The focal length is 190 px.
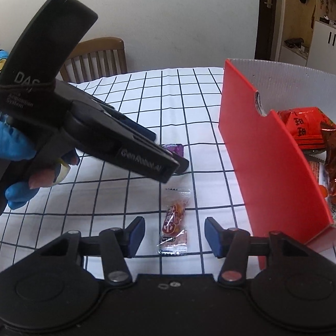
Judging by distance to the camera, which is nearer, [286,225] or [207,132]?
[286,225]

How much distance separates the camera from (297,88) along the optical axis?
0.21 metres

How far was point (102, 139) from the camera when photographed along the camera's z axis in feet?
0.30

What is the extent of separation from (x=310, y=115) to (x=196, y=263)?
0.20m

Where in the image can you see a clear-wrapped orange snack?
[173, 222]

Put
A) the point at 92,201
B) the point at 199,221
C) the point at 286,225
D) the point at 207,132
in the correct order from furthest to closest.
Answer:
the point at 207,132
the point at 92,201
the point at 199,221
the point at 286,225

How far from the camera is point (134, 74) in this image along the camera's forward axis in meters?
0.41

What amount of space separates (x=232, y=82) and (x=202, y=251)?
0.558 feet

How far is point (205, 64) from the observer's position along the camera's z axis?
99.2 centimetres

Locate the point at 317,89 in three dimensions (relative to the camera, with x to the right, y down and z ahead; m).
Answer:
(0.218, -0.120, 0.202)

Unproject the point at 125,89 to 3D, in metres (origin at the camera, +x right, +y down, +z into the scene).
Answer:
(-0.089, -0.161, 0.367)

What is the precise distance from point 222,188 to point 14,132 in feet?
0.64

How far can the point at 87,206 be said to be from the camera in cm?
19.8

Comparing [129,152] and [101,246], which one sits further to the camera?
[129,152]

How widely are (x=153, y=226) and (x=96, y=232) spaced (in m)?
0.06

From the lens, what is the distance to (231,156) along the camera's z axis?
220mm

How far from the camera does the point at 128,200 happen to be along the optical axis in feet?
0.66

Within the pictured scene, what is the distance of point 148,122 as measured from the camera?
0.28 m

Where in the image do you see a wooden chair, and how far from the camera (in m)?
(95, 59), 0.880 m
